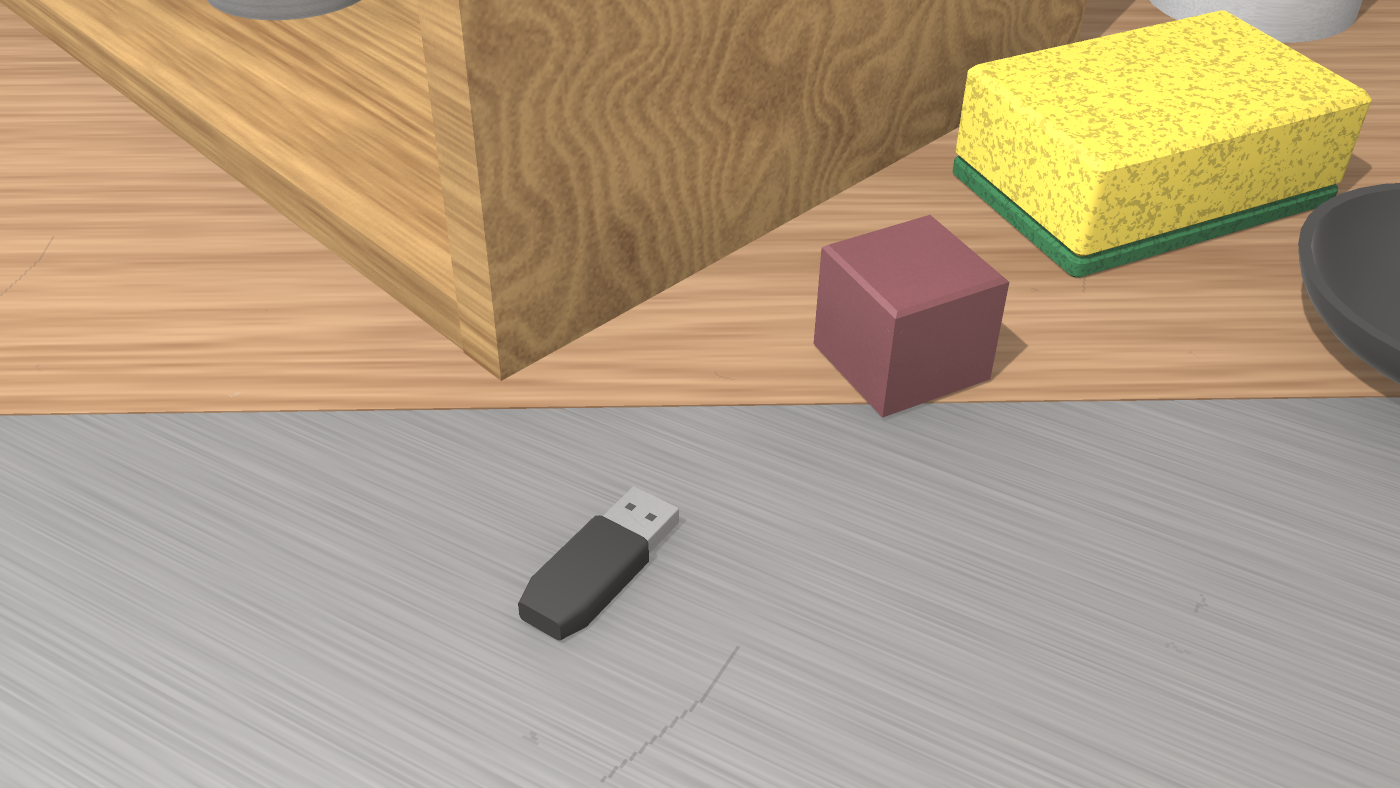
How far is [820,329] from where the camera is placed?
32.5 centimetres

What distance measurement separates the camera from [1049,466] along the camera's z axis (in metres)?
0.300

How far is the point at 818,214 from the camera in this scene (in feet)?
1.237

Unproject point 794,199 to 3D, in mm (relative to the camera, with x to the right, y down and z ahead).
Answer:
(26, -54, 371)

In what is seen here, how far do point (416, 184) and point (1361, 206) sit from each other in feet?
0.813

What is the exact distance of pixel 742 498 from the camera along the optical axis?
29.2cm

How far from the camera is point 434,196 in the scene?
0.355 m

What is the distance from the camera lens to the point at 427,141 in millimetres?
376

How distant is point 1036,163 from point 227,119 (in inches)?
8.95

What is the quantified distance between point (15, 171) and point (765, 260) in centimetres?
22.1

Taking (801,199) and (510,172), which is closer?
(510,172)

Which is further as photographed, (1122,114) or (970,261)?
(1122,114)

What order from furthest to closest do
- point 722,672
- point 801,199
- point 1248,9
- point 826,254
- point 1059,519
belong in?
point 1248,9
point 801,199
point 826,254
point 1059,519
point 722,672

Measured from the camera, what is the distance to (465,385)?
319mm

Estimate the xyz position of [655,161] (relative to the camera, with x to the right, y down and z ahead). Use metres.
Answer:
(-0.011, -0.056, 0.322)

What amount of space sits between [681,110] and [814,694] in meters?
0.144

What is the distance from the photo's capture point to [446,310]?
32.5 centimetres

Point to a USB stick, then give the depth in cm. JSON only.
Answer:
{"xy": [596, 564], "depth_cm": 26.7}
